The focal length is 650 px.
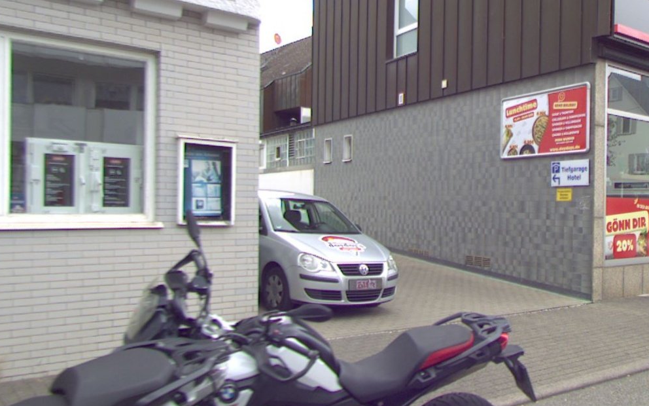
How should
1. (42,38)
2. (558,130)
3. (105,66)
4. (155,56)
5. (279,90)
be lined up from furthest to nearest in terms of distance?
(279,90), (558,130), (105,66), (155,56), (42,38)

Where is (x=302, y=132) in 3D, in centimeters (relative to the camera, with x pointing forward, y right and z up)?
(2010, -62, 206)

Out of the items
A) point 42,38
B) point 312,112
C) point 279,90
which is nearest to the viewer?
point 42,38

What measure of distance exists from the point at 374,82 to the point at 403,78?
1315mm

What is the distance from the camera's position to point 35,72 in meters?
8.91

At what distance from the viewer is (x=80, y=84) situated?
30.2 ft

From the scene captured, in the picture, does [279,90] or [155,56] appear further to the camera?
[279,90]

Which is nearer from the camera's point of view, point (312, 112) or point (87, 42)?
point (87, 42)

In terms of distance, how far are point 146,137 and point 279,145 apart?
1606 cm

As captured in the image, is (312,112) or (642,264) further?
(312,112)

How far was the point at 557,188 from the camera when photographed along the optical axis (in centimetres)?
1046

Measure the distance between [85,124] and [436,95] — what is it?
711cm

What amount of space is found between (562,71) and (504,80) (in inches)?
55.4

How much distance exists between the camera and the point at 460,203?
12776 millimetres

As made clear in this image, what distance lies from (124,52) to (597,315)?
21.4 ft

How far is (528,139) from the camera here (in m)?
11.0

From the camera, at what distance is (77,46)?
5778 mm

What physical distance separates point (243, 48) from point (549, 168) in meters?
6.25

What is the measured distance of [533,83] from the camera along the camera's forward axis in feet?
36.0

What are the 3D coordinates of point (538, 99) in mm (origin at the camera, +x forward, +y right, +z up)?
(10836, 3679, 1726)

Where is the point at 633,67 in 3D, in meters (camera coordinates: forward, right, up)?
(10.33, 5.18, 2.20)

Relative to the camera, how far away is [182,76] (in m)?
6.15

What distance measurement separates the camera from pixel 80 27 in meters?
5.67
